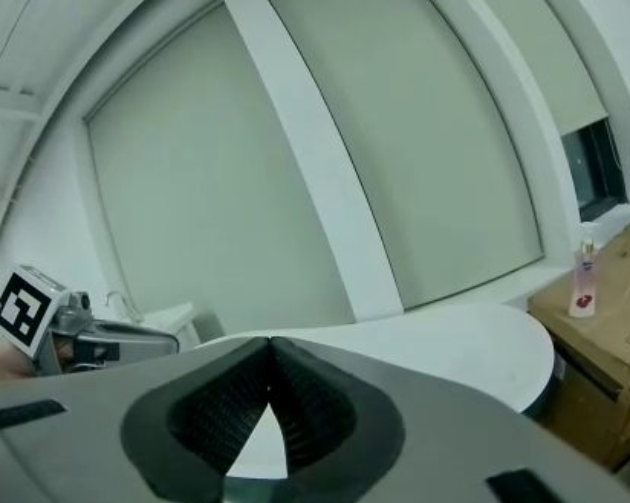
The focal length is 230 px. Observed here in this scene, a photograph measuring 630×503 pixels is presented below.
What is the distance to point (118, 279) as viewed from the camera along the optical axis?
1.420m

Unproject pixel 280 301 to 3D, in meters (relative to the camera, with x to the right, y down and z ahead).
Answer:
(-0.189, 0.288, 1.291)

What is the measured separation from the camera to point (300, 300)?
4.168ft

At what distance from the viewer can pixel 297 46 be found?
0.953 meters

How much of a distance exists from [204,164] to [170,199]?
0.346 m

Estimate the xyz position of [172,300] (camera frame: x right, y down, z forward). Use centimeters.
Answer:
(-99.7, 37.1, 143.5)

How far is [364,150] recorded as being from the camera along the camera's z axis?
41.42 inches

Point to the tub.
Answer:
(451, 353)

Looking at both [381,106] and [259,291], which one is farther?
[259,291]

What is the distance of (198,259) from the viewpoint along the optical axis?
1.325m

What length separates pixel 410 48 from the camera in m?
0.897

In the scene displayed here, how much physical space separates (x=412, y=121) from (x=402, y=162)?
20.6cm

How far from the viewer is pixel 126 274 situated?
1.480 meters

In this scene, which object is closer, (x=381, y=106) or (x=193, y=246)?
(x=381, y=106)

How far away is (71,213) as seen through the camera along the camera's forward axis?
4.143 feet

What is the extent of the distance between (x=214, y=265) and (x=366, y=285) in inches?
34.55

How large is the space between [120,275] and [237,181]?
1.297m
